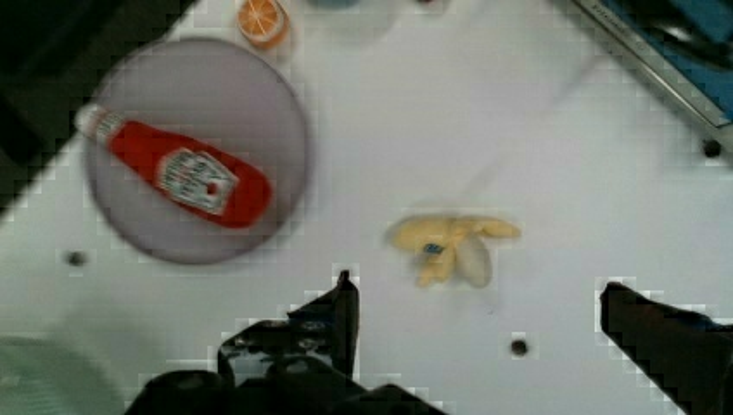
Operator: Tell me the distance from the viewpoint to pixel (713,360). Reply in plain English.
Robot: It's roughly 11.6 centimeters from the lens.
